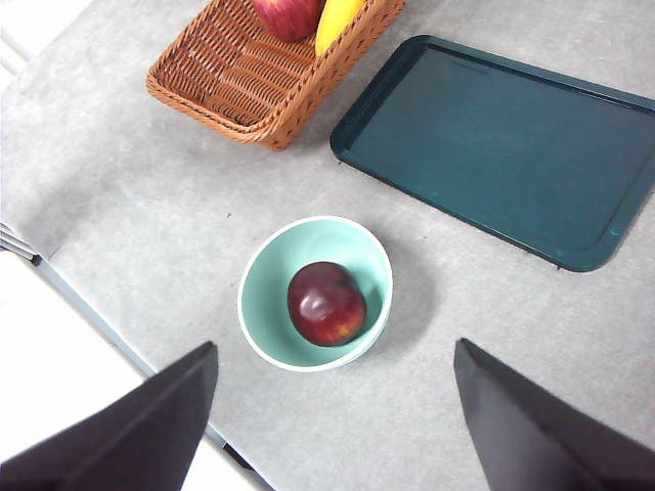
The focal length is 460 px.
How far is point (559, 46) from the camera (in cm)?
43.1
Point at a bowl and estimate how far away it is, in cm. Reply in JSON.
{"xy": [269, 275], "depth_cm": 39.2}
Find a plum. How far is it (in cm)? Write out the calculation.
Location: (324, 302)
Endpoints: (302, 268), (347, 341)
Size in pixels = sqrt((347 - 302)^2 + (341 - 268)^2) = 86 px
Real size: about 6.4 cm
Distance from the camera = focal length * real size / size in pixels = 460 * 6.4 / 86 = 34.2 cm
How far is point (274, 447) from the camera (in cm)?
35.3
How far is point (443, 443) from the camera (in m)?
0.320
